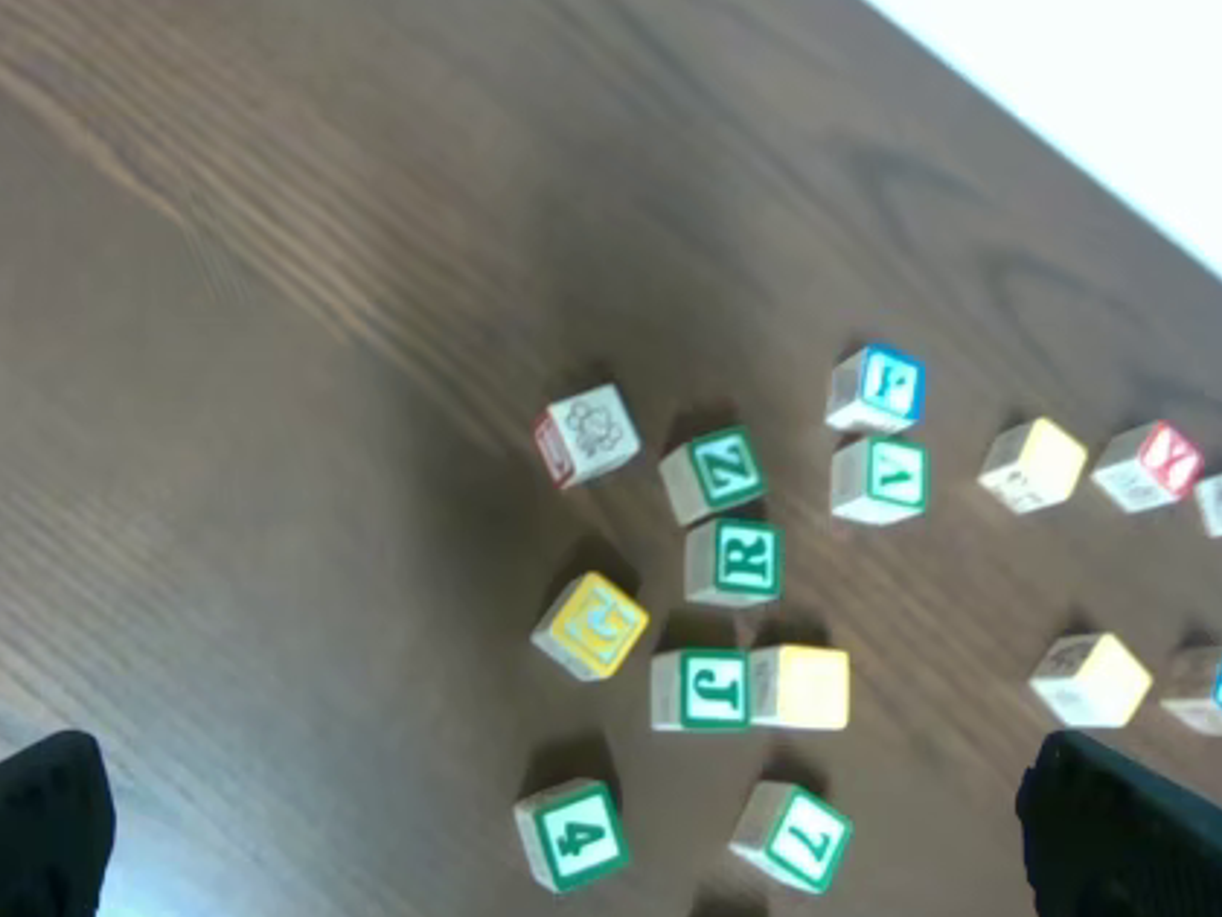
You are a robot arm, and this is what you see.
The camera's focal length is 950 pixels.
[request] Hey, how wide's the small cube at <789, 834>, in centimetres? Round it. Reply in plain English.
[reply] The width of the small cube at <789, 834> is 4 centimetres.
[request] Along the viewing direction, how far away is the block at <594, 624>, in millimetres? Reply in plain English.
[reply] The range from the camera to the block at <594, 624> is 359 millimetres.
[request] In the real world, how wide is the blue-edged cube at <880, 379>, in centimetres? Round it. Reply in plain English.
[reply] For the blue-edged cube at <880, 379>, the width is 4 centimetres.
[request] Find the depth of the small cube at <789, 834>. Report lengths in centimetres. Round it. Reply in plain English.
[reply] The camera sees the small cube at <789, 834> at a depth of 36 centimetres.
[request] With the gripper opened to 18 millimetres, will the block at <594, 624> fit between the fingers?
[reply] no
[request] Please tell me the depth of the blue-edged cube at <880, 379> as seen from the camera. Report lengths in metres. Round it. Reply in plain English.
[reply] From the lens, the blue-edged cube at <880, 379> is about 0.42 metres away.
